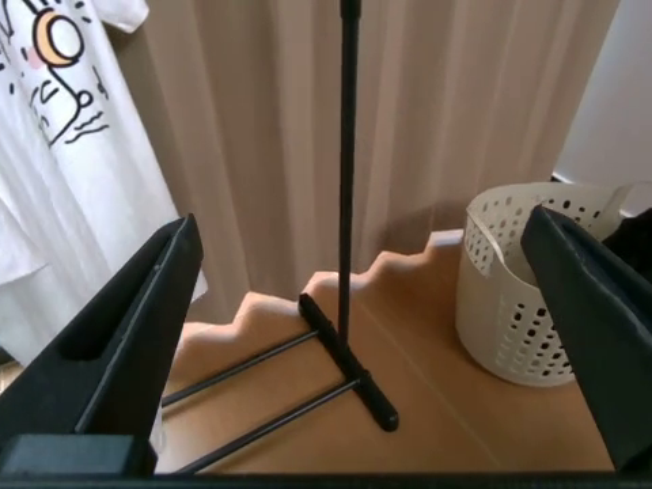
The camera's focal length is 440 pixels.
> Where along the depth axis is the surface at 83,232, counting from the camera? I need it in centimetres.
49.6
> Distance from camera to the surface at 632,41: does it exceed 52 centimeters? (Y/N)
Y
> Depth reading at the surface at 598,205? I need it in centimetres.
100.9
